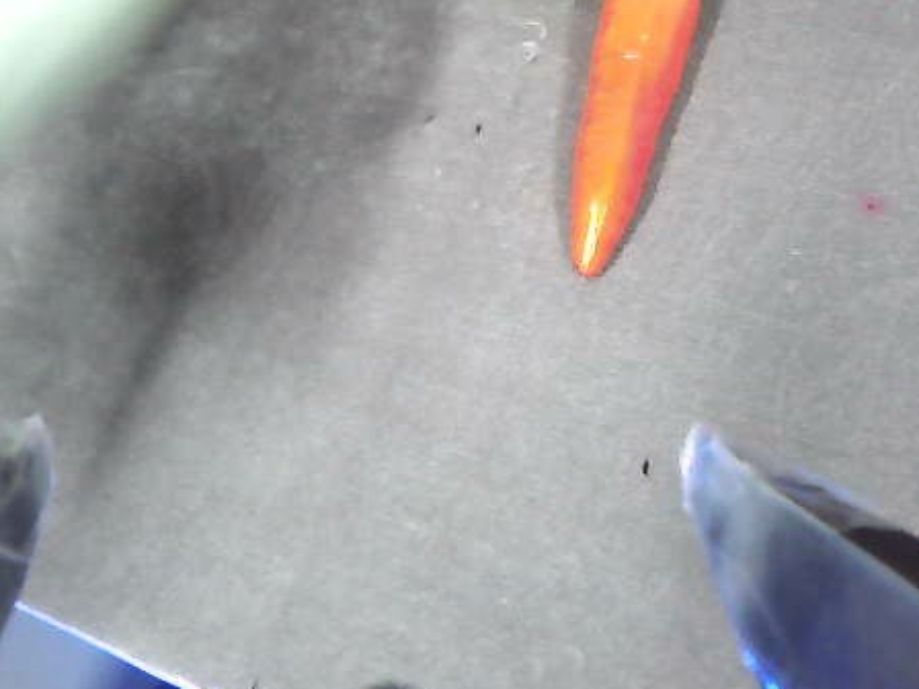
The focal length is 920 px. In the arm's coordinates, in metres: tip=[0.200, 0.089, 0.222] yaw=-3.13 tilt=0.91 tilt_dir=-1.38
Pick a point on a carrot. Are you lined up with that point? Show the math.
Carrot: pixel (630, 93)
Going straight down, the gripper lands at: (507, 656)
Offset right in the image: about 0.065 m
Offset up in the image: about 0.199 m
Image right, in the arm's axes = (cos(yaw), sin(yaw)) = (cos(-3.13), sin(-3.13)) = (-1.000, -0.012)
Image up, in the arm's axes = (-sin(yaw), cos(yaw)) = (0.012, -1.000)
Move = offset right * image right + offset up * image up = 0.065 * (-1.000, -0.012) + 0.199 * (0.012, -1.000) = (-0.063, -0.200) m
New position = tip + move = (0.200, 0.089) + (-0.063, -0.200) = (0.137, -0.111) m
Length of the move = sqrt((-0.063)^2 + (-0.200)^2) = 0.210 m
Lined up (within 0.02 m)? 0.210 >= 0.02, so no
